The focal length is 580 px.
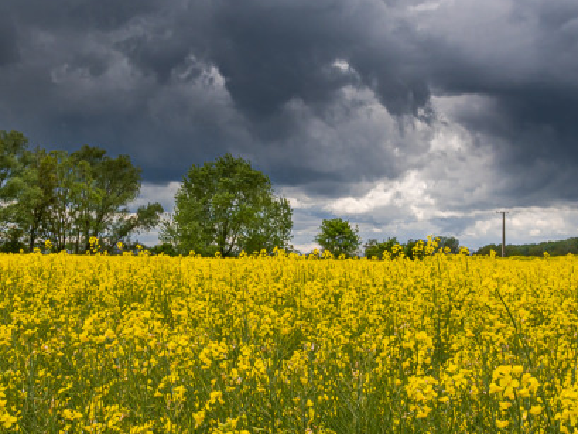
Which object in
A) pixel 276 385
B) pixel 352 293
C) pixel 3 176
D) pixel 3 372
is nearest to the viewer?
pixel 276 385

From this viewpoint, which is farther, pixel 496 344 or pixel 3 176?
pixel 3 176

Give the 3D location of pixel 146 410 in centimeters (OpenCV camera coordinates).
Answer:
(-104, 142, 450)

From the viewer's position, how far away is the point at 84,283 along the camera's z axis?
40.2 ft

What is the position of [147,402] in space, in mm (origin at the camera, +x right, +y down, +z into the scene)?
(-1019, 1341, 4458)

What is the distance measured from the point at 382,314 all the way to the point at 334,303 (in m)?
2.09

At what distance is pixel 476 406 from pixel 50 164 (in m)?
52.6

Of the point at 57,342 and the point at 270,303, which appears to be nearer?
the point at 57,342

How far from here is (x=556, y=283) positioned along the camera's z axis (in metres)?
11.9

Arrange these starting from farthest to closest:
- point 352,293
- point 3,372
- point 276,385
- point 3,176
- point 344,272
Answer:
point 3,176 → point 344,272 → point 352,293 → point 3,372 → point 276,385

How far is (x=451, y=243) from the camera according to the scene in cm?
1159

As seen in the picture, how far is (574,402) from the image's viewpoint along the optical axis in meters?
2.93

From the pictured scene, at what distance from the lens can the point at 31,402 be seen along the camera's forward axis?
4877mm

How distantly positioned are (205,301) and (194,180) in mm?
42062

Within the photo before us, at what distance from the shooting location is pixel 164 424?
3.83 meters

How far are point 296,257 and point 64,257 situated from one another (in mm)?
6533

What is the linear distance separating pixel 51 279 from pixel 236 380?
956 centimetres

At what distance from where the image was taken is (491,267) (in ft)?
41.4

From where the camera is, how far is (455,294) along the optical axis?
9.18 meters

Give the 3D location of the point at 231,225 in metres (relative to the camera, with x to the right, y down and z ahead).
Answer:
(-4.53, 0.61, 47.08)

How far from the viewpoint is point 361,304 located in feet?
30.0

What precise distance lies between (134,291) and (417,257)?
255 inches

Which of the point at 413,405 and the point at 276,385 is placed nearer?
the point at 413,405
